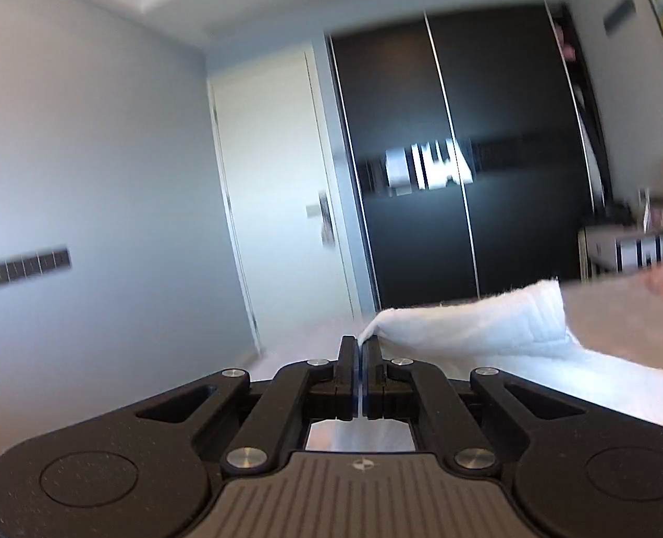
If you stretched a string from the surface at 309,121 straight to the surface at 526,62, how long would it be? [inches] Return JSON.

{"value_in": 61.4}

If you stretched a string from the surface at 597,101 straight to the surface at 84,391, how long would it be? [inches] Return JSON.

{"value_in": 136.3}

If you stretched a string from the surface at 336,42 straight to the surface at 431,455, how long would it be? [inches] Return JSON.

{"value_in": 113.6}

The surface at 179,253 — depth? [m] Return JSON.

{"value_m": 2.239}

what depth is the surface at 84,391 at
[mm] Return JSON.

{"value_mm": 1434}

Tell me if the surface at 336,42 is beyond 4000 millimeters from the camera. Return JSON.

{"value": false}

